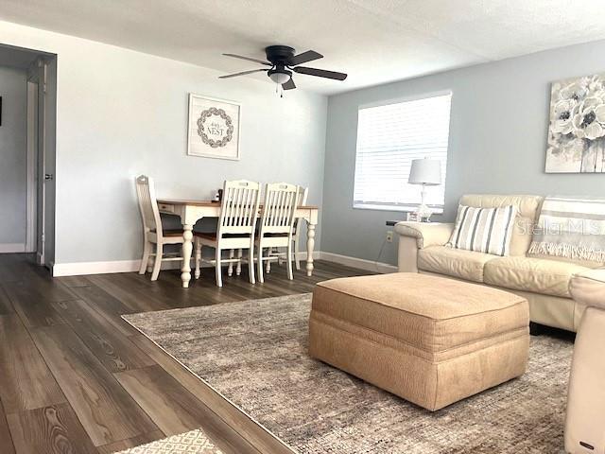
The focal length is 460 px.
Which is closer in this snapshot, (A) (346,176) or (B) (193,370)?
(B) (193,370)

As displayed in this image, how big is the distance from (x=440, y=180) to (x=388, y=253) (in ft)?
3.88

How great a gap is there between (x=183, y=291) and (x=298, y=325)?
4.26 feet

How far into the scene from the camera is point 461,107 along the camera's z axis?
450 cm

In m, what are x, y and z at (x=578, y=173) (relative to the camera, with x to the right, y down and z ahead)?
(2.20, -0.43, 3.63)

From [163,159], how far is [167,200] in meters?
0.73

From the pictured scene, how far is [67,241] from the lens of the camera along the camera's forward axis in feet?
14.1

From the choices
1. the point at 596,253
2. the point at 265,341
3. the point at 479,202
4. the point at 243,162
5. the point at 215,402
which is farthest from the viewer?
the point at 243,162

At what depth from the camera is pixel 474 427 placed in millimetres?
1680

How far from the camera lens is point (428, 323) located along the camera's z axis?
1.76m

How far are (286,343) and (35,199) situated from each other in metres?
4.35

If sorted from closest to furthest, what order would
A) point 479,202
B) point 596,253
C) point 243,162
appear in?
point 596,253
point 479,202
point 243,162

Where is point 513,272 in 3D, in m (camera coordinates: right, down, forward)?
(1.42, 0.31, 3.07)

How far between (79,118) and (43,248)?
4.86 ft

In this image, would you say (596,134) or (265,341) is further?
(596,134)

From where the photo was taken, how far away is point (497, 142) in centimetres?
421

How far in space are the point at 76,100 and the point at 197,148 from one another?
4.09 ft

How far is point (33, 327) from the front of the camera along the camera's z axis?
8.68ft

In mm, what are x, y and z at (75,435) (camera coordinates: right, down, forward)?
(-761, 698, 1524)

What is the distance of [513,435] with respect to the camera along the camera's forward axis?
1.63 metres

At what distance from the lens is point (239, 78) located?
521cm

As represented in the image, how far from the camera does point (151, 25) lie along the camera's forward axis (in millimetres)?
3721

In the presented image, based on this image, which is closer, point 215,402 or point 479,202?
point 215,402
